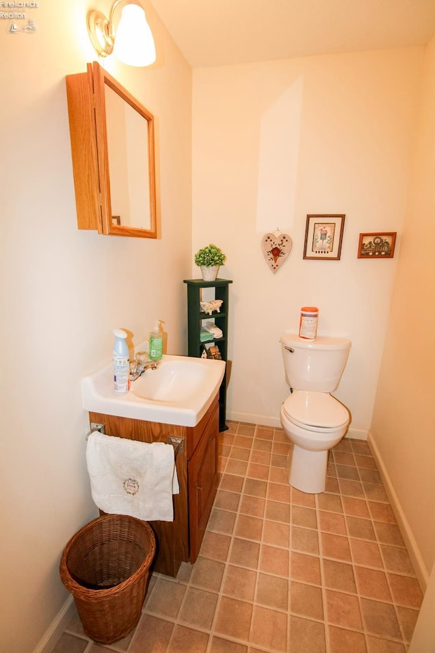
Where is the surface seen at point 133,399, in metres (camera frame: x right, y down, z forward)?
(-0.33, 0.28, 1.15)

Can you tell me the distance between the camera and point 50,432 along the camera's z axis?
3.32 feet

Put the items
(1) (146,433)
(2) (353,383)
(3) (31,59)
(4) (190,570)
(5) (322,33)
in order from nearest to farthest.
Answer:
(3) (31,59) < (1) (146,433) < (4) (190,570) < (5) (322,33) < (2) (353,383)

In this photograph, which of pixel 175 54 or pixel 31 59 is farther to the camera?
pixel 175 54

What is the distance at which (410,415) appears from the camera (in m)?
1.59

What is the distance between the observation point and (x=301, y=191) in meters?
2.00

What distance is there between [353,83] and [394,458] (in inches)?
90.6

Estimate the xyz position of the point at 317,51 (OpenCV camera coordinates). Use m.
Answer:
(0.61, -1.67, 1.78)

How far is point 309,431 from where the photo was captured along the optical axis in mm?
1665

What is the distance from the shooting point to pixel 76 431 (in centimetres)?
114

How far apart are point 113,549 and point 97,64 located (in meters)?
1.77

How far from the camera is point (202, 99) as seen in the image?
79.8 inches

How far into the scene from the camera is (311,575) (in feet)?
4.40

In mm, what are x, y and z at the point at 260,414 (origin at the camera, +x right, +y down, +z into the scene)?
(362, 742, 2479)

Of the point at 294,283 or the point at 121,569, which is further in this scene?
the point at 294,283

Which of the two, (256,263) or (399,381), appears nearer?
(399,381)

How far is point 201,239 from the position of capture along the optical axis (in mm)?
2244

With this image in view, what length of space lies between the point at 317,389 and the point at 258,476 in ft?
2.28

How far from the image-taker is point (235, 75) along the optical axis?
1952mm

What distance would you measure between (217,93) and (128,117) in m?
1.16

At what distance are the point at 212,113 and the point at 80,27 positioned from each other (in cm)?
123

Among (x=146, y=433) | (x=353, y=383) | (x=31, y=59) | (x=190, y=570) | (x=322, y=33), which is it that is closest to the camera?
(x=31, y=59)

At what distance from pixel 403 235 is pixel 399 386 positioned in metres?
0.95
